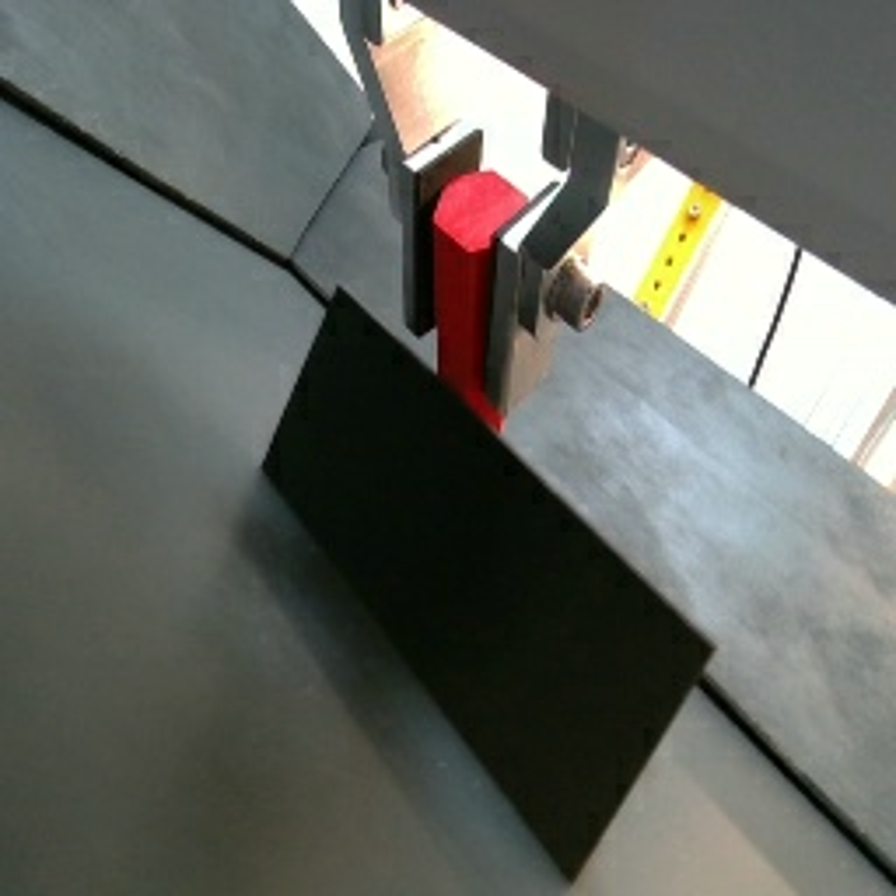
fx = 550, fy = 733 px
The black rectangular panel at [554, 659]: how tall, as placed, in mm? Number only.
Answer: 46
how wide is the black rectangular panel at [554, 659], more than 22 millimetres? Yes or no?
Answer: yes
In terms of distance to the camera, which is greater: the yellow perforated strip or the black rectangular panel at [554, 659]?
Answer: yellow perforated strip
